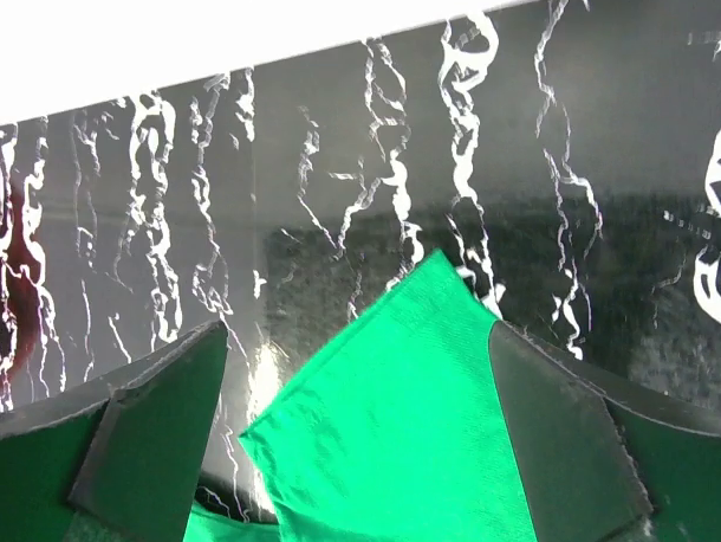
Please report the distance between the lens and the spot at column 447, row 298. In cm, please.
23.2 centimeters
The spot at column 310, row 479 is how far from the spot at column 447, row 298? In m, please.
0.134 meters
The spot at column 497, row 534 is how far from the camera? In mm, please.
224 millimeters
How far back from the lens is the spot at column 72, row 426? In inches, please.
2.8 inches
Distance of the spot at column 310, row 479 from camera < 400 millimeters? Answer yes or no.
Yes
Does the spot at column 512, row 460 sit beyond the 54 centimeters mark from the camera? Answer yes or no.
No
